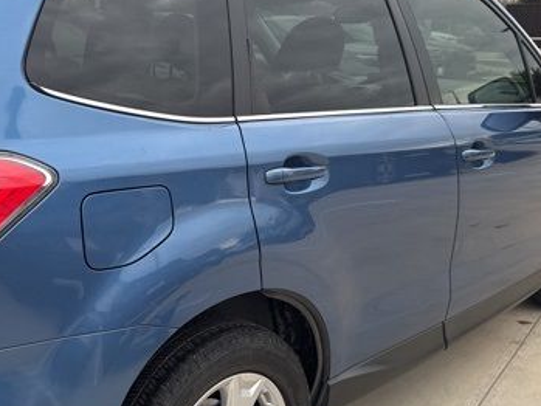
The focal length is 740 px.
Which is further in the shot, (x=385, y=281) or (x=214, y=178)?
(x=385, y=281)

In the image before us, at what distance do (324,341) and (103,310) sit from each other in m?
0.91

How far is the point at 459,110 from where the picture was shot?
2820 mm

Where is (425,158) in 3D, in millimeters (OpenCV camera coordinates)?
(512, -147, 2535)

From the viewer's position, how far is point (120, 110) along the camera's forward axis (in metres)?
1.70

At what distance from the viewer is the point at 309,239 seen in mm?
2081

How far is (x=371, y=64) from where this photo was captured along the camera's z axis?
2.52 metres

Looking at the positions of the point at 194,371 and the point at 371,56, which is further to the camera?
the point at 371,56

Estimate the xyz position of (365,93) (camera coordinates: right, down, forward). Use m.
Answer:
(0.30, -0.35, 2.44)

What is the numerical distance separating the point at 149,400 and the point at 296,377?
21.3 inches

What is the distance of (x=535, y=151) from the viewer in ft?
10.7

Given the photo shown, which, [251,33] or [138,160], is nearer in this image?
[138,160]

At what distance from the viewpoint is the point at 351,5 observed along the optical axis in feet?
8.21

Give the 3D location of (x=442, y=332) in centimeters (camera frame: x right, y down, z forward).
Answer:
(65, 49, 289)

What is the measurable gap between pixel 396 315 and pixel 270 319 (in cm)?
54

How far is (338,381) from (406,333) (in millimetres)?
386

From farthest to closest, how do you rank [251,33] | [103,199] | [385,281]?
1. [385,281]
2. [251,33]
3. [103,199]

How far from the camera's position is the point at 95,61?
1.69m

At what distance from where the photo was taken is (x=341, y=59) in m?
2.41

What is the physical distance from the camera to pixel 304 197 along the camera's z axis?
6.76ft

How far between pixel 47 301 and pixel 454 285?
180 centimetres

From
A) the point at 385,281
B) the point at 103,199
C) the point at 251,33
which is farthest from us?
the point at 385,281

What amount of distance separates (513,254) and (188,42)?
1925 mm
